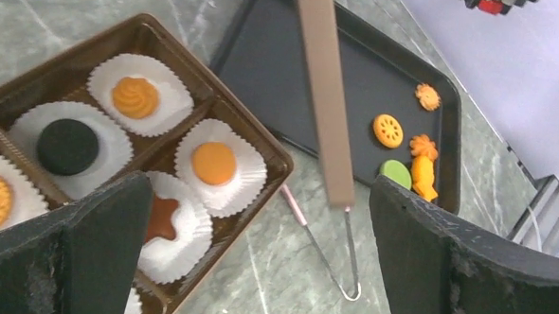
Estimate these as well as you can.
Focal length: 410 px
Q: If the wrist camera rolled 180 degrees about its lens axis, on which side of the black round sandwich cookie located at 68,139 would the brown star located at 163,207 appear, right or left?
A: left
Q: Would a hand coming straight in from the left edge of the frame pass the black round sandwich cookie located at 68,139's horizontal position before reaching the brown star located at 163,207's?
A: yes
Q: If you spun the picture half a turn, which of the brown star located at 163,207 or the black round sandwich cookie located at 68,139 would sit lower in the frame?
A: the black round sandwich cookie
